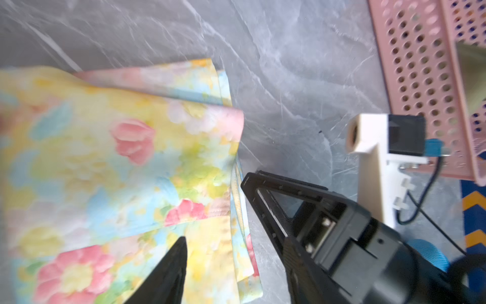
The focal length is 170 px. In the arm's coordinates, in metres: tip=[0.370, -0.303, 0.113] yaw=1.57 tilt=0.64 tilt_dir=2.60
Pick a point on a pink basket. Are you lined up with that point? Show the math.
Pink basket: at (421, 65)
Where the gripper would land, going straight down: (208, 207)
Error right in the image ≈ 0.312 m
Error up in the image ≈ 0.176 m
Image right, in the arm's axes = (cos(yaw), sin(yaw)) = (cos(1.57), sin(1.57)) = (0.001, 1.000)
Image up, in the arm's axes = (-sin(yaw), cos(yaw)) = (-1.000, 0.001)
Move = error right × image right + error up × image up = 0.312 × (0.001, 1.000) + 0.176 × (-1.000, 0.001) = (-0.176, 0.312) m
Target = tip + move = (0.370, -0.303) + (-0.176, 0.312) = (0.194, 0.009) m
Length of the move = √((-0.176)² + 0.312²) = 0.358 m
Lined up (within 0.02 m)? 0.358 ≥ 0.02, so no
